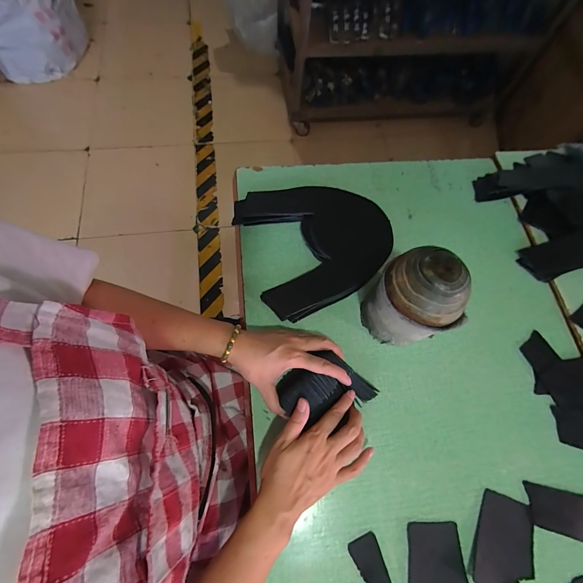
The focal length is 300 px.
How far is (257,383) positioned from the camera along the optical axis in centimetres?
38.2

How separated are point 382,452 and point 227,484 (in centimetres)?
21.9

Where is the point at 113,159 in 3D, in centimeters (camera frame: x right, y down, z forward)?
(-87.9, -65.1, 146.4)

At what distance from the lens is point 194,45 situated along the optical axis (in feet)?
5.682

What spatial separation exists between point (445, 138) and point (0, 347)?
6.388 feet

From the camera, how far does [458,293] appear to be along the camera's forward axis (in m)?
0.321

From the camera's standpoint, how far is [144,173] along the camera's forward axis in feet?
4.893

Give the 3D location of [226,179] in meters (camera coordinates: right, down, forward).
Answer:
(-0.320, -0.549, 1.452)

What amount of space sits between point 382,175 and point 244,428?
0.517m

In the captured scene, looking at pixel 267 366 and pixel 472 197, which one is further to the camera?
pixel 472 197

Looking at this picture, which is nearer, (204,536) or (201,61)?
(204,536)

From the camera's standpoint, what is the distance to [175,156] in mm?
1472

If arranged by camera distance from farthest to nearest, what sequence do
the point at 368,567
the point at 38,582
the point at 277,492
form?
the point at 368,567, the point at 277,492, the point at 38,582

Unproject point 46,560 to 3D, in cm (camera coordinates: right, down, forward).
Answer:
(-12.6, 13.8, 15.2)

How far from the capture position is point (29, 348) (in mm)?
183

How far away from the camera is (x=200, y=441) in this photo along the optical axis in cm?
36.3

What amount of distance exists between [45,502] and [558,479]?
57.2 cm

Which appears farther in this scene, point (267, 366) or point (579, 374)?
point (579, 374)

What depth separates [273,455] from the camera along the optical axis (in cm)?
34.7

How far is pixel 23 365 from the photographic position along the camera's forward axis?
0.586 ft

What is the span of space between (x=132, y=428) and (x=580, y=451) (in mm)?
573

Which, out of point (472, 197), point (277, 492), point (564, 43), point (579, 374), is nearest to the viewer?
point (277, 492)

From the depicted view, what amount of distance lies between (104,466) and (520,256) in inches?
25.49
